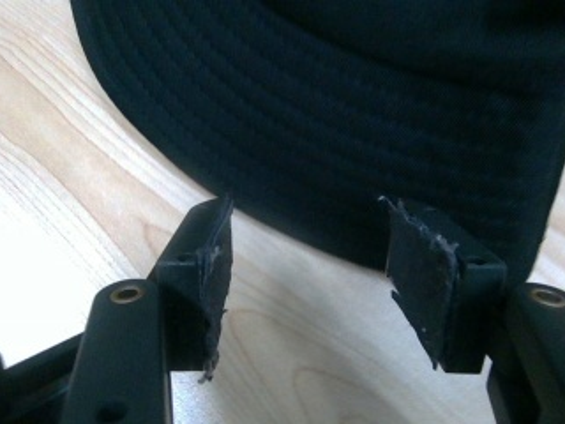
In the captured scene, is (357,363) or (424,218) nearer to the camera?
(424,218)

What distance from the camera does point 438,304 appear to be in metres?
0.078

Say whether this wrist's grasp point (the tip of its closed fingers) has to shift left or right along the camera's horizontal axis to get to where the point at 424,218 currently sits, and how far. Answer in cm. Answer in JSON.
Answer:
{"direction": "right", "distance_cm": 2.7}

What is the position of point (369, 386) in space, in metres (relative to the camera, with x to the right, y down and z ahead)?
(0.031, 0.062, 0.136)

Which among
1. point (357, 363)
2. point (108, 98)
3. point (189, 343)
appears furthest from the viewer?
point (108, 98)

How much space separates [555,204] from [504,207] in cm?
4.3

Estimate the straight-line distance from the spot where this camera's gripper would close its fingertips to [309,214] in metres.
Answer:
0.037

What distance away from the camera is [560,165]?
0.555 feet

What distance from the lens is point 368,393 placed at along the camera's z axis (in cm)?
13.6

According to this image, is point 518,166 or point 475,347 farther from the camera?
point 518,166

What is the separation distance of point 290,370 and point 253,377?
0.013 metres

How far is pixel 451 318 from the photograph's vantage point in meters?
0.075

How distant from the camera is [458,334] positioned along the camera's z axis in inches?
2.96

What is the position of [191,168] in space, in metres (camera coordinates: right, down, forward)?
(-0.037, -0.018, 0.154)

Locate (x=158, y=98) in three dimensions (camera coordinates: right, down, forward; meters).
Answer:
(-0.051, -0.047, 0.157)

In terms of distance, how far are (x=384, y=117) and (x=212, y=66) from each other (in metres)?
0.071

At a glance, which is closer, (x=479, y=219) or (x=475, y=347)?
(x=475, y=347)

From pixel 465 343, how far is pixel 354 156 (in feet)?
0.285

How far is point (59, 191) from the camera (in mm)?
150

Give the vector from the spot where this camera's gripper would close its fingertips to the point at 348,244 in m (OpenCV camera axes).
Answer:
(0.019, 0.006, 0.036)

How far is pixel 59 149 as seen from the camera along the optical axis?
15.6 centimetres

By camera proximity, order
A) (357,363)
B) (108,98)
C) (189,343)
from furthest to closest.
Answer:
(108,98)
(357,363)
(189,343)

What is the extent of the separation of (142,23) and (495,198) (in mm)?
160

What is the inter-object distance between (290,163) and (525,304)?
0.099m

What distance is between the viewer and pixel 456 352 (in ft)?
0.250

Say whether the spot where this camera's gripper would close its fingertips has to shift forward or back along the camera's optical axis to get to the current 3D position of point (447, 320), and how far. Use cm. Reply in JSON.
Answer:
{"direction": "back", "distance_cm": 3.7}

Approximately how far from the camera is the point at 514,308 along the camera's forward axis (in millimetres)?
66
